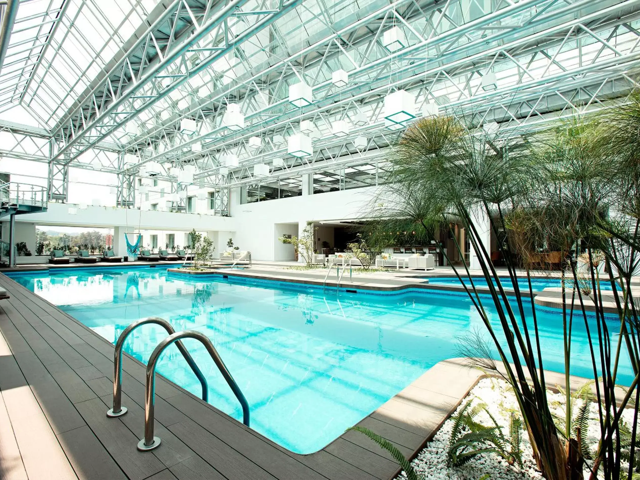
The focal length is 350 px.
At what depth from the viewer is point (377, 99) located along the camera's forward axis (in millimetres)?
12975

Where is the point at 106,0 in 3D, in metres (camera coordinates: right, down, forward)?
(-5.28, -5.93, 8.67)

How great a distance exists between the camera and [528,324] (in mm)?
7062

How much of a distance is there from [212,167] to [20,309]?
655 inches

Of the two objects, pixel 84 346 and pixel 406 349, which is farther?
pixel 406 349

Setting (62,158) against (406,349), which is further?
(62,158)

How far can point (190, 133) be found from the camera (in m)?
10.2

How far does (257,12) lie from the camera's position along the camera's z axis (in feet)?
21.2

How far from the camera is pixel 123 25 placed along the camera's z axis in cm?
917

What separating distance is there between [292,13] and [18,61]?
8017 millimetres

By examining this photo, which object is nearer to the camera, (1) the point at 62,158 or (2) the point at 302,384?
(2) the point at 302,384

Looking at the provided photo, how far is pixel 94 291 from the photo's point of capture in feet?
31.6

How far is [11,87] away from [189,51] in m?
9.61

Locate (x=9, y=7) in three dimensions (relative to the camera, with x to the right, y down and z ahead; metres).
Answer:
(-5.00, -3.75, 5.60)

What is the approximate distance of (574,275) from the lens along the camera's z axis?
1527mm

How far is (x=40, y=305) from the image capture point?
6078 mm

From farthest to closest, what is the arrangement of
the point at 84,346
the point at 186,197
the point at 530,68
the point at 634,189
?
the point at 186,197 > the point at 530,68 > the point at 84,346 > the point at 634,189

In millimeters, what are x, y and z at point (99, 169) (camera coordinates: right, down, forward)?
(-12385, -3945, 19652)

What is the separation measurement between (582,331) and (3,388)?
283 inches

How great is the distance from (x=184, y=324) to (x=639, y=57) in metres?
6.38

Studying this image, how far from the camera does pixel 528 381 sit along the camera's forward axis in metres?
2.79

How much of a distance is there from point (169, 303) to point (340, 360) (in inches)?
202

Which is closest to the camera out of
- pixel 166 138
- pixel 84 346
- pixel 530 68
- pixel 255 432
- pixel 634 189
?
pixel 634 189
